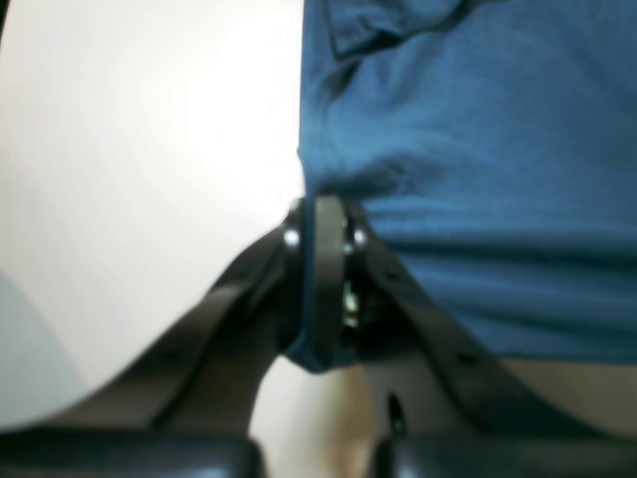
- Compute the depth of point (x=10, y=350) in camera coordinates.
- about 25.0 centimeters
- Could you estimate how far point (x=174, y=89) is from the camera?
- about 27.3 centimeters
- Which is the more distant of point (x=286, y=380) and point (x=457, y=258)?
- point (x=286, y=380)
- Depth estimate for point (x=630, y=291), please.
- about 17.9 centimeters
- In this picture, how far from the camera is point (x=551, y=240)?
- about 18.3 centimeters
